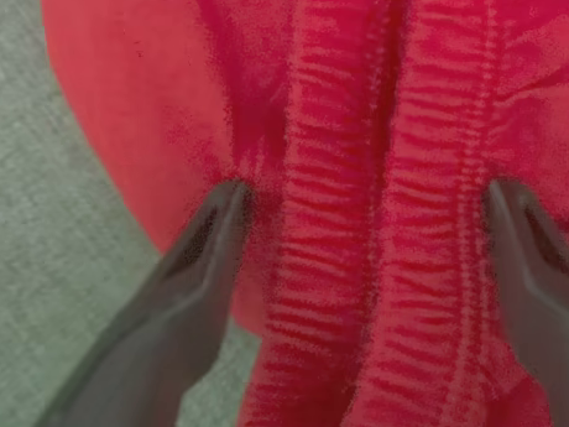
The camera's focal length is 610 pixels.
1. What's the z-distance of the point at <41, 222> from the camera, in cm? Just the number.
11.2
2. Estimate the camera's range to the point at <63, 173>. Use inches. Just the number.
4.5
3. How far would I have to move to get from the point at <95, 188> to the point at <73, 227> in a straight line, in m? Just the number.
0.008
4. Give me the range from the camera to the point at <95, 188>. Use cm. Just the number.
11.4
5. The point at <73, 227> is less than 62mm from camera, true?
No.
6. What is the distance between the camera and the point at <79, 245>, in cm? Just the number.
11.3
